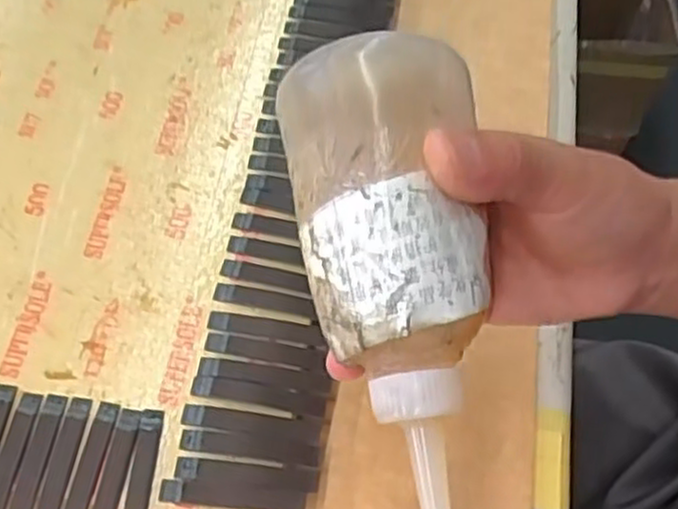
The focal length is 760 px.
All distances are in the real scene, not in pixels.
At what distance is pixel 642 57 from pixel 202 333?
3.299 feet

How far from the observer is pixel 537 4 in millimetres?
489

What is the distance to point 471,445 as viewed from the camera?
347 millimetres

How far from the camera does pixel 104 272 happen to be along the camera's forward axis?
0.36 metres

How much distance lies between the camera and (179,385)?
33.6 centimetres

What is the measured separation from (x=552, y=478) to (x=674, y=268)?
112 mm

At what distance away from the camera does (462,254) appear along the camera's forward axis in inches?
8.98

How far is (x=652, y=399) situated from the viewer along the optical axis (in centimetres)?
50.7

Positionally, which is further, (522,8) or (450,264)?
(522,8)

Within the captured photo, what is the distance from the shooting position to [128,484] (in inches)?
12.26

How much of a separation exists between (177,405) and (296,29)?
232 millimetres

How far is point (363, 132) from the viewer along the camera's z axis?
0.23 m

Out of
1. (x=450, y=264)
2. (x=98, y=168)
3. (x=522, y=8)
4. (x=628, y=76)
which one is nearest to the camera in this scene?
(x=450, y=264)

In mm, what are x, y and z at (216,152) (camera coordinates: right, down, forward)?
(-64, -54, 398)

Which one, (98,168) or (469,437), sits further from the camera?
(98,168)

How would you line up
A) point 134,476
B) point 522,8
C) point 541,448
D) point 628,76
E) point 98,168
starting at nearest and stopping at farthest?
1. point 134,476
2. point 541,448
3. point 98,168
4. point 522,8
5. point 628,76

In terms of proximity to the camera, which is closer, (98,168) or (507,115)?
(98,168)

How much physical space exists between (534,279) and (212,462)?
152 mm

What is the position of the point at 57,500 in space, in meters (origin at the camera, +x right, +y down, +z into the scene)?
(-0.115, 0.100, 0.306)

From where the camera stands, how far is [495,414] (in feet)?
1.16

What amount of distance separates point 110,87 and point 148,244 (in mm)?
103

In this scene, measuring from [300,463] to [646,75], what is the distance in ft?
3.44

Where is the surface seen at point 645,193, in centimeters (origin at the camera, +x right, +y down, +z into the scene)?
(10.7, -2.1, 27.0)
